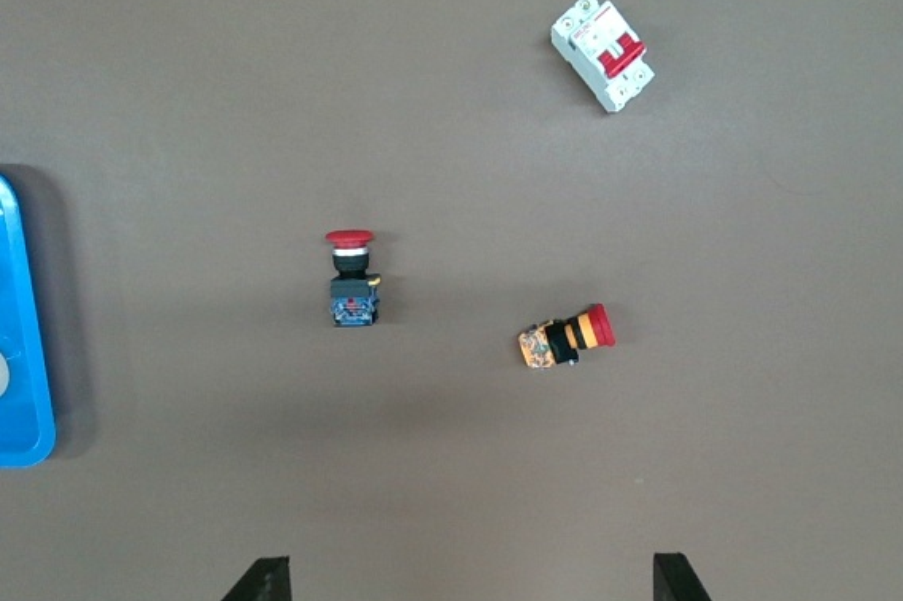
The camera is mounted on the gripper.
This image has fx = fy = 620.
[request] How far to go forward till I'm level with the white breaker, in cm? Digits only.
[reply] 29.4
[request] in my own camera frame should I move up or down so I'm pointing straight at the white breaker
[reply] up
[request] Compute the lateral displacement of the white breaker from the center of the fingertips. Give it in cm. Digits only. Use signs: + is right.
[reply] +6.9
